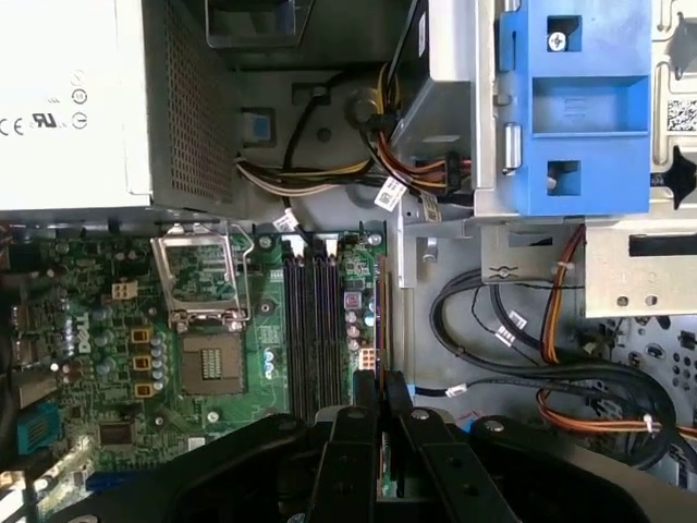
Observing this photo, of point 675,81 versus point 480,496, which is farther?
point 675,81

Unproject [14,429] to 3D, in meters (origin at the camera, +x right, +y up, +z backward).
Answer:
(-0.186, -0.091, -0.236)

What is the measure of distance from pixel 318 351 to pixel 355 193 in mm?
108

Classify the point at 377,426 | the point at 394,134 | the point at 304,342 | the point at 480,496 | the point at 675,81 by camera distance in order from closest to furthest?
the point at 480,496
the point at 377,426
the point at 675,81
the point at 394,134
the point at 304,342

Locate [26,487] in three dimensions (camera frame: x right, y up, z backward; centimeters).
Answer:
(-20.5, -14.0, -27.0)

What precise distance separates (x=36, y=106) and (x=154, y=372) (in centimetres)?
18.9

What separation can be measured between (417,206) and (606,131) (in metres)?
0.16

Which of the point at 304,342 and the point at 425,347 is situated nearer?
the point at 304,342

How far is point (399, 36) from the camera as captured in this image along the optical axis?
0.22 meters

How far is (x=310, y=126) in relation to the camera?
0.29 metres

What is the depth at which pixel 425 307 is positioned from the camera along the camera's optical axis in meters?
0.30

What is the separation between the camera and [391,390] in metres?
0.15

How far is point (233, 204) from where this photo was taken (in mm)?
252

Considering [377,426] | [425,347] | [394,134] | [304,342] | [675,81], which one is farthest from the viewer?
[425,347]

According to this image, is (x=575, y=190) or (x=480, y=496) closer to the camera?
(x=480, y=496)

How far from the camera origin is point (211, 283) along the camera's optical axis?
283mm

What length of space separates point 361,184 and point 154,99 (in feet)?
0.55

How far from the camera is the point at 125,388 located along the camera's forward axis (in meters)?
0.29

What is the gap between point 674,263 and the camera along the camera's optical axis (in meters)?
0.14

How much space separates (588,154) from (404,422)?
0.321 ft

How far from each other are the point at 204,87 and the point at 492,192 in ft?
0.47

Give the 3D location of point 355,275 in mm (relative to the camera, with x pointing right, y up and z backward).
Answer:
(4, -6, -285)

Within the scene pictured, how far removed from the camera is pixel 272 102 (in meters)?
0.28
